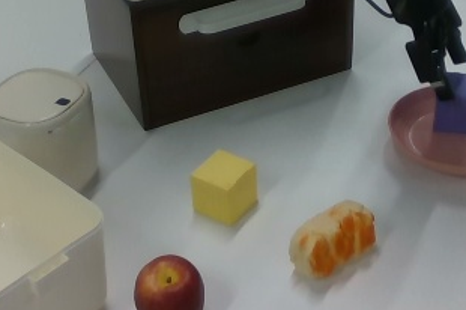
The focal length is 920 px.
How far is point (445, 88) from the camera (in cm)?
120.3
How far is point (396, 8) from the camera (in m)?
1.192
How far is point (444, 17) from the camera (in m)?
1.219
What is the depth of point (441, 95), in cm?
120.9
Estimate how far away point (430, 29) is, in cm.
119.3
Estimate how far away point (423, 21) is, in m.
1.182
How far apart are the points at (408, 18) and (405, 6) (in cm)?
1.8
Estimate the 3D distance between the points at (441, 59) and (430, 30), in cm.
4.0
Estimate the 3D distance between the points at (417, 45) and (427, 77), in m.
0.046
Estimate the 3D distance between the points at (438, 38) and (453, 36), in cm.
8.1
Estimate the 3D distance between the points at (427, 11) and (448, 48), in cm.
12.8
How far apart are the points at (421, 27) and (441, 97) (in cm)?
9.8
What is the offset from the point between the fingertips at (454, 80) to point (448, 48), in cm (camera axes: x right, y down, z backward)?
0.0, -4.4, -2.7
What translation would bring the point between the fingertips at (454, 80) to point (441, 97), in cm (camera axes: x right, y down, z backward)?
-3.1, 2.1, 4.3
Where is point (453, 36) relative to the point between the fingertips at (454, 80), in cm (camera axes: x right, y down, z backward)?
0.3, -6.0, -1.6
